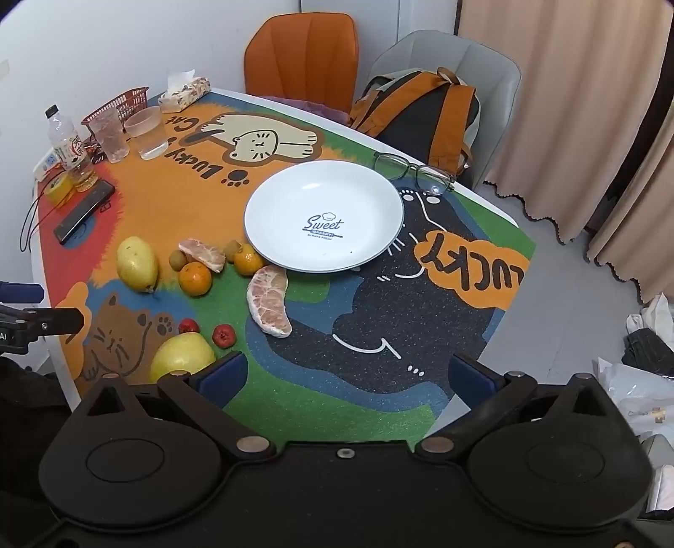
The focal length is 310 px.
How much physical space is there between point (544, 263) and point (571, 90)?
847 millimetres

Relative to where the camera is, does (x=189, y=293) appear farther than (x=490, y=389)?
Yes

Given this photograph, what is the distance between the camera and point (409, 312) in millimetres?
354

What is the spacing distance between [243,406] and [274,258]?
168 mm

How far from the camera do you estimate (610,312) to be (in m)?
1.147

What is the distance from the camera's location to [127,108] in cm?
65.9

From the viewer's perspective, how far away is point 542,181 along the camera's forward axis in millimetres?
1294

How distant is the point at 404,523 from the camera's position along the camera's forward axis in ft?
0.117

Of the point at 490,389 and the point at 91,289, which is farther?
the point at 91,289

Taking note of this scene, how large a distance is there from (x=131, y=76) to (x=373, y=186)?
0.954 metres

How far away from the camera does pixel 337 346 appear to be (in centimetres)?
33.1

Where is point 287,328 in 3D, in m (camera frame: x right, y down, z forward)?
(-0.063, 0.055, 0.332)

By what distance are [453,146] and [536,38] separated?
3.057 ft

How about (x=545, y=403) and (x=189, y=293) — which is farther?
(x=189, y=293)

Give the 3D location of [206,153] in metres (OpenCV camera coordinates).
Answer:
(-0.279, -0.249, 0.550)

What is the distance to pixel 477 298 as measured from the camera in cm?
36.4

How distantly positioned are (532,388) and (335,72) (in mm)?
1223

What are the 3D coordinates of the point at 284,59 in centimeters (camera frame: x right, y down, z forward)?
(-24.9, -87.6, 102.6)

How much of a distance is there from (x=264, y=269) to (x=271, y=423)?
0.581 ft

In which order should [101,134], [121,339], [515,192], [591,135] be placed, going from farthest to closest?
[515,192] > [591,135] > [101,134] > [121,339]

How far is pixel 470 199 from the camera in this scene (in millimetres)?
467

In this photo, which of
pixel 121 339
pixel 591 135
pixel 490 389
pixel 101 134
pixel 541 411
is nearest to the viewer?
pixel 541 411

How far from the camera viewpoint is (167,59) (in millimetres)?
758
